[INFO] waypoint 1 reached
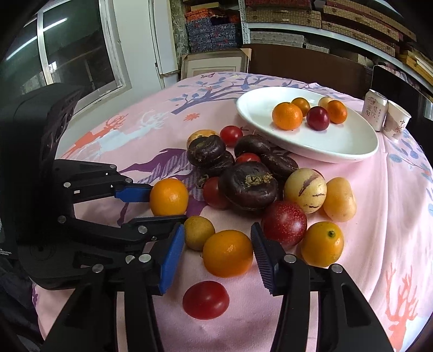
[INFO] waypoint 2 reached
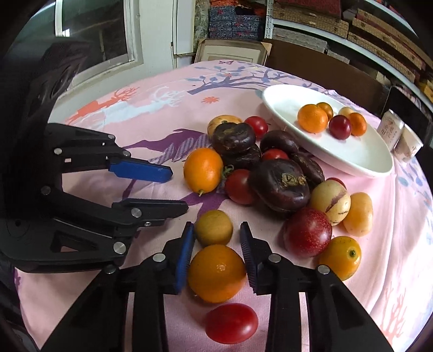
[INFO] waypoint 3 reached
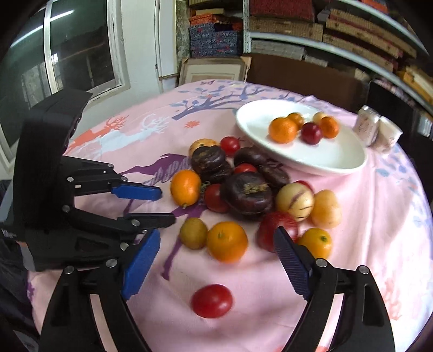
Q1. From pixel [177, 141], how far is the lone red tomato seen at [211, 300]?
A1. I'd say 25.0 centimeters.

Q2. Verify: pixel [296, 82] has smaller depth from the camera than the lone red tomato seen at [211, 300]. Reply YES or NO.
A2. NO

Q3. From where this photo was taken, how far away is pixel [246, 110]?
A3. Somewhere near 30.5 centimeters.

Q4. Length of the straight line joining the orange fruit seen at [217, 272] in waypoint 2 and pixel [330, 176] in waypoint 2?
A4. Roughly 17.4 centimeters in a straight line.

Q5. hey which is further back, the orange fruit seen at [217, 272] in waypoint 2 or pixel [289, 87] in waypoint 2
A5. That's pixel [289, 87] in waypoint 2.

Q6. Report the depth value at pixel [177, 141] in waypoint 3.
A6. It's 28.0 centimeters away.

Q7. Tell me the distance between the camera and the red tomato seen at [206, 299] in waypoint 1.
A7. It's 8.4 centimeters away.

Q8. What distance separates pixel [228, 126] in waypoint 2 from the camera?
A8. 15.0 centimeters from the camera.

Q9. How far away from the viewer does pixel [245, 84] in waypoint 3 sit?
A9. Close to 54.6 centimeters.

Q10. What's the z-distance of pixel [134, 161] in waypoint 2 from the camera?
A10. Around 12.9 centimeters.

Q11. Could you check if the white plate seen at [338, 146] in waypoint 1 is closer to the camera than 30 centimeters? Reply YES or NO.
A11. YES

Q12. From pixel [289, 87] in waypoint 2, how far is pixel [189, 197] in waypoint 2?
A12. Somewhere around 30.0 centimeters.

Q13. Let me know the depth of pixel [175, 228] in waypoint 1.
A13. Roughly 10.9 centimeters from the viewpoint.

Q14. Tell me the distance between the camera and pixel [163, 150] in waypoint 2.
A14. 18.9 centimeters.

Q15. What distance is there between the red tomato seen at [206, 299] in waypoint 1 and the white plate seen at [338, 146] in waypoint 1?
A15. They're about 25.9 centimeters apart.

